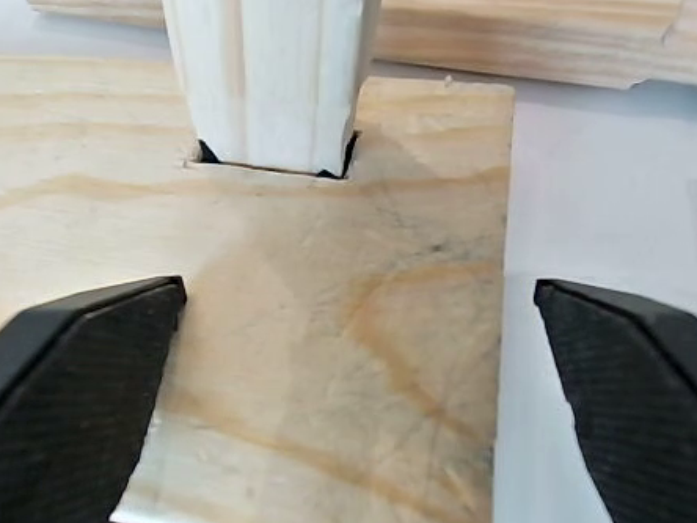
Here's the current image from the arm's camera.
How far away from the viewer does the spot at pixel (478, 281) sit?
The spot at pixel (478, 281) sits about 0.093 meters away.
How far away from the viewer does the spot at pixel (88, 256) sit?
The spot at pixel (88, 256) sits about 0.102 meters away.
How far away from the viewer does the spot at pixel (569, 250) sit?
The spot at pixel (569, 250) sits about 0.120 meters away.
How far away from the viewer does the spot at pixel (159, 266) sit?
The spot at pixel (159, 266) sits about 0.100 meters away.
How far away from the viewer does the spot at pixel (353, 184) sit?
The spot at pixel (353, 184) sits about 0.104 meters away.
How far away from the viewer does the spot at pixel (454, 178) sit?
The spot at pixel (454, 178) sits about 0.104 meters away.
